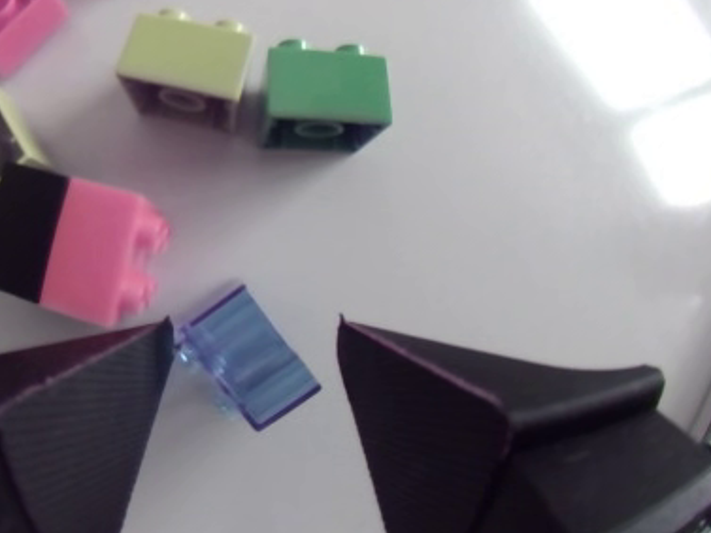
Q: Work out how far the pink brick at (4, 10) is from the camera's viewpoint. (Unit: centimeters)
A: About 7.8 cm from the camera.
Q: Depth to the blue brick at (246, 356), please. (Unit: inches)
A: It's 3.7 in away.
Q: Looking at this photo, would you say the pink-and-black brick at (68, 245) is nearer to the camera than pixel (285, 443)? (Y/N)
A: Y
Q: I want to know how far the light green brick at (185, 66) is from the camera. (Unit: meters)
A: The light green brick at (185, 66) sits about 0.087 m away.
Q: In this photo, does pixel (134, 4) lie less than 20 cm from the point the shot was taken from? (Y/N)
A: Y
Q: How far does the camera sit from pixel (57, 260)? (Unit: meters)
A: Depth: 0.079 m.
